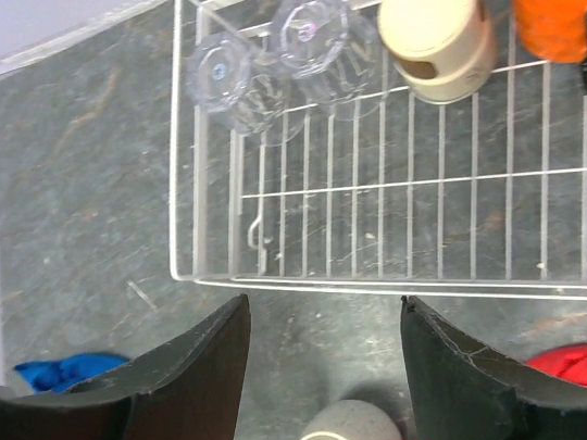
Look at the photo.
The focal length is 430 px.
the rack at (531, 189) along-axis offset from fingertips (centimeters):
19.8
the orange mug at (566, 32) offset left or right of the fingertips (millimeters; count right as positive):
157
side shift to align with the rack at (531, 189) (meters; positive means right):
0.177
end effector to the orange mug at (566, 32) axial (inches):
8.1
